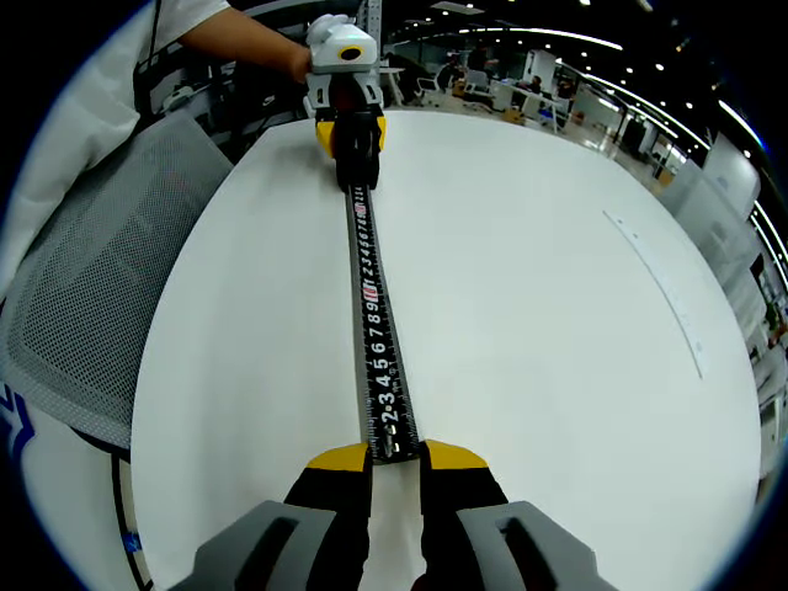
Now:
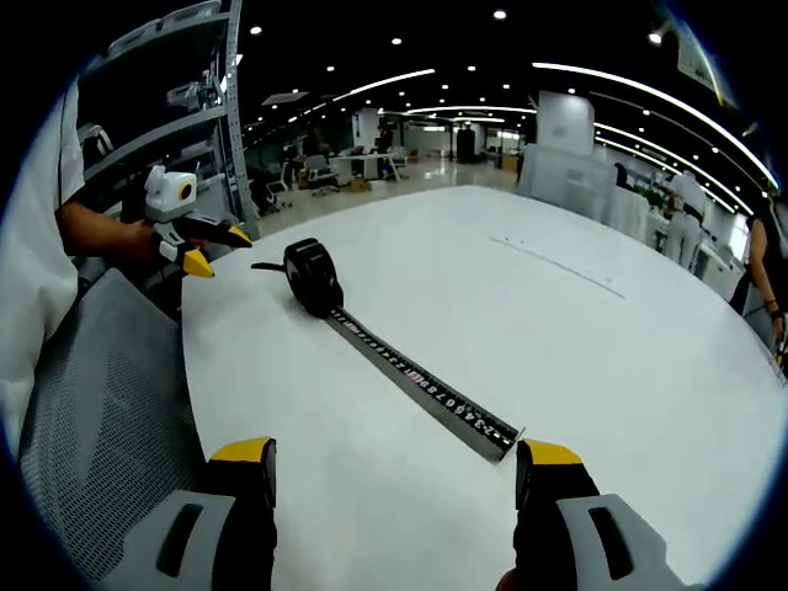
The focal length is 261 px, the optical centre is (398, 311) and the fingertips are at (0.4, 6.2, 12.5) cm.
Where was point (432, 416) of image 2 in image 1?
[354, 355]
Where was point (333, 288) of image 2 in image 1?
[369, 163]
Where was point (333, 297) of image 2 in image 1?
[365, 172]
